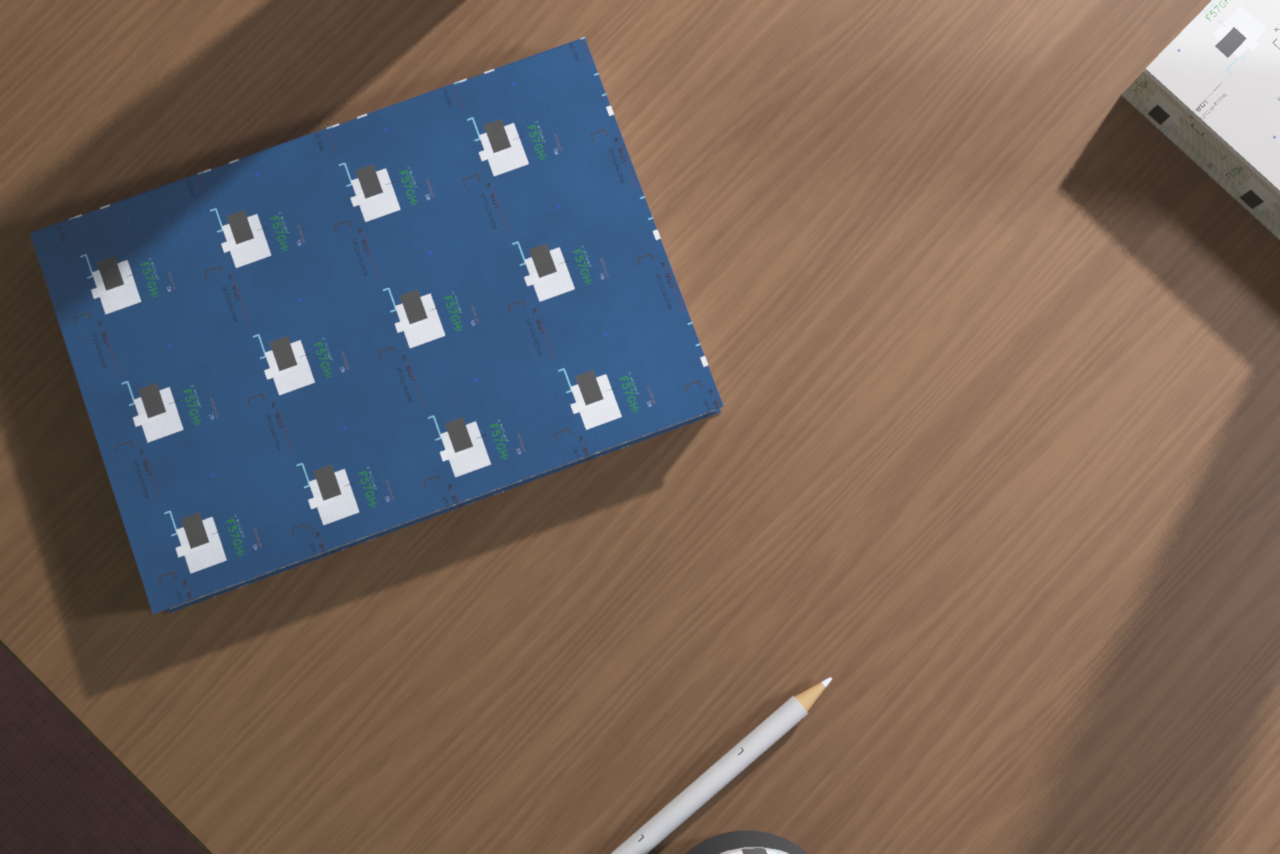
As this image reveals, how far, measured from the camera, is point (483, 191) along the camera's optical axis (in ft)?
1.929

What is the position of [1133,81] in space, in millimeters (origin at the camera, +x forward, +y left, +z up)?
(596, -205, 143)

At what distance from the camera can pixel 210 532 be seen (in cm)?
57.2

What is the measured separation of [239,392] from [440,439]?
84mm

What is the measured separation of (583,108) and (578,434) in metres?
0.135

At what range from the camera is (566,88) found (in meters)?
0.593

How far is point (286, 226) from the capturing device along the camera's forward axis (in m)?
0.586

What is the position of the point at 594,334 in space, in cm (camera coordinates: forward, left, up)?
(58.1, 1.8, 3.7)

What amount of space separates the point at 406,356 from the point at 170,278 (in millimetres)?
102

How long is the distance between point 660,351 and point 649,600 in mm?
102

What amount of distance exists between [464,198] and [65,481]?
203 mm

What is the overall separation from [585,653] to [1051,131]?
29.5cm

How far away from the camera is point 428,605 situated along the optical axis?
0.587 metres

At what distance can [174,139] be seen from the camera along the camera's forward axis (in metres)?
0.610

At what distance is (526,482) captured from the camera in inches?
23.30

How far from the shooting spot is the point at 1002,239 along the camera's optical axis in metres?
0.604

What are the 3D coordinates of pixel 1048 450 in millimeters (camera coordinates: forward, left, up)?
(594, -169, -10)

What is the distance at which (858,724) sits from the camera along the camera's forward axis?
1.906 ft
